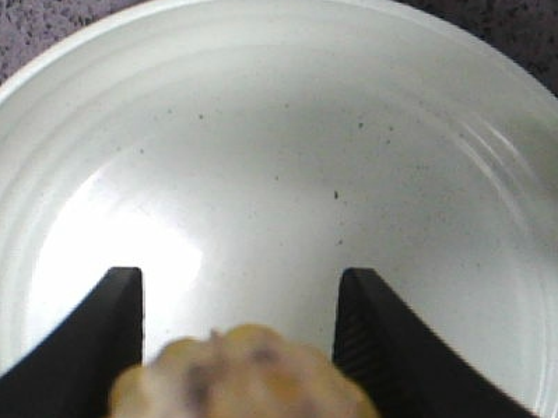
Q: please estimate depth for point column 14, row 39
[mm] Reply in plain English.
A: The distance from the camera to point column 14, row 39 is 191 mm.
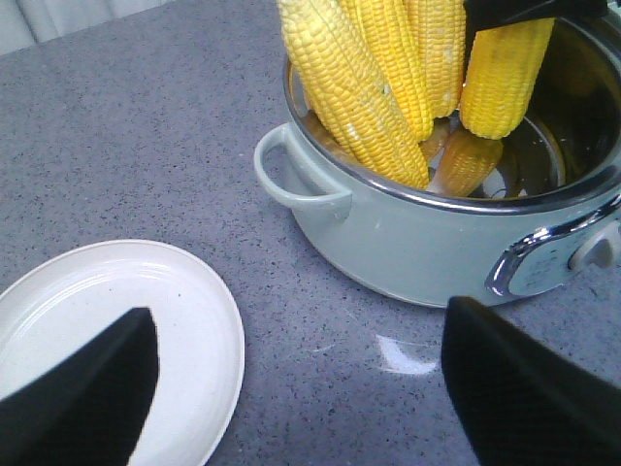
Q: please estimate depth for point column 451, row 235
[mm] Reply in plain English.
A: The distance from the camera to point column 451, row 235 is 273 mm.
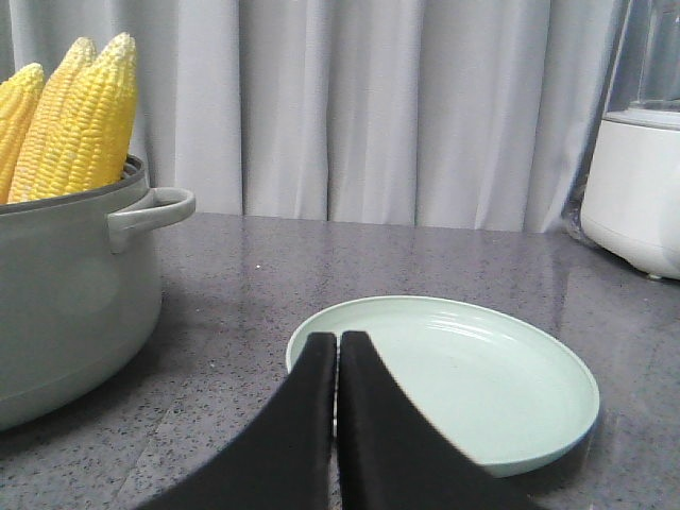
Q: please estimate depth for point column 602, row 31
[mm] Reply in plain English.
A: The distance from the camera to point column 602, row 31 is 668 mm.
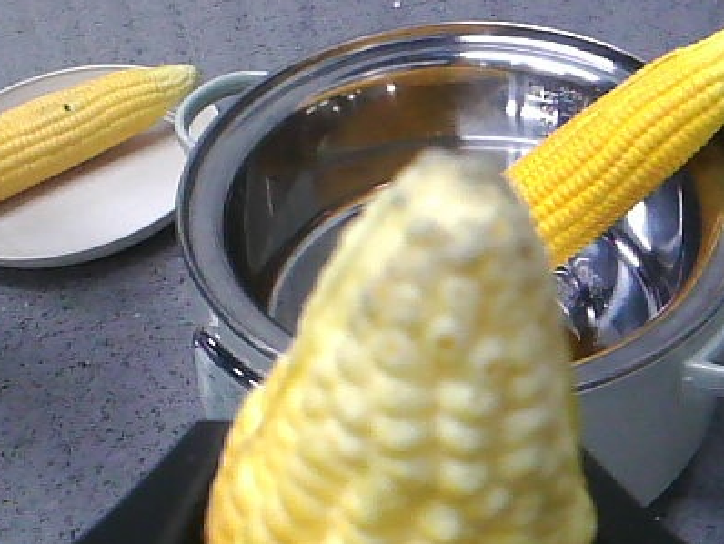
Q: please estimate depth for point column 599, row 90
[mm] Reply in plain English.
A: The distance from the camera to point column 599, row 90 is 429 mm.
